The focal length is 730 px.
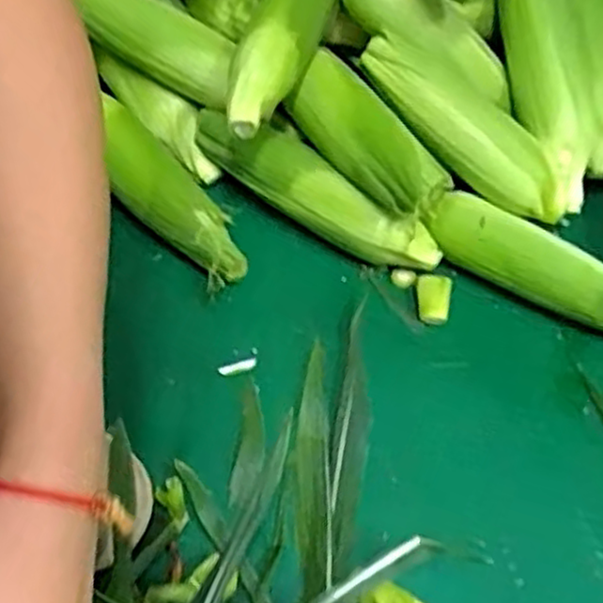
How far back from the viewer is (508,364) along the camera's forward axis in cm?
57.9

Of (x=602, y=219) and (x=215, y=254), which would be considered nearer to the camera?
(x=215, y=254)

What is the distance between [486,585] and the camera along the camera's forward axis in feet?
1.586

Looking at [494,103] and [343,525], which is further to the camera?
[494,103]

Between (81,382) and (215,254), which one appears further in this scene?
(215,254)

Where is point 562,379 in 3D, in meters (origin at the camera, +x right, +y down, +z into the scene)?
(0.199, 0.062, 0.576)

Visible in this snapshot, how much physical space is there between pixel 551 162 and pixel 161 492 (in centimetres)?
39.8

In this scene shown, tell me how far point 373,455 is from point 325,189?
0.693 ft

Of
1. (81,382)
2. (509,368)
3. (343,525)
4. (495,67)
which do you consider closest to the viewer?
(81,382)

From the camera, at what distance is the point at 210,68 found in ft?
2.015

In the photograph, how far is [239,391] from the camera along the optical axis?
21.93 inches

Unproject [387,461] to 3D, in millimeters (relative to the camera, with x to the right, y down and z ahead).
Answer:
(62, 118, 532)

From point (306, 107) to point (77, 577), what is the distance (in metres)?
0.461

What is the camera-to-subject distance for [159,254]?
24.15 inches

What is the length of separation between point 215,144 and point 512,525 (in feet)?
1.251

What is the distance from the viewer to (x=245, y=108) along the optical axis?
550 mm

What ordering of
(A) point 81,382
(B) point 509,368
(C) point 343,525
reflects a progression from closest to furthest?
1. (A) point 81,382
2. (C) point 343,525
3. (B) point 509,368

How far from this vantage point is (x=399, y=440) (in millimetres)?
541

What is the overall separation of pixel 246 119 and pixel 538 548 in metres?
0.368

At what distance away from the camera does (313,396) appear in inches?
21.95

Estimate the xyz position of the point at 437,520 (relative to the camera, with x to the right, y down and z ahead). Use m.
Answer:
(0.094, 0.154, 0.509)

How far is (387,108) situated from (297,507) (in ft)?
1.054

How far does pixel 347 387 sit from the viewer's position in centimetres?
56.6
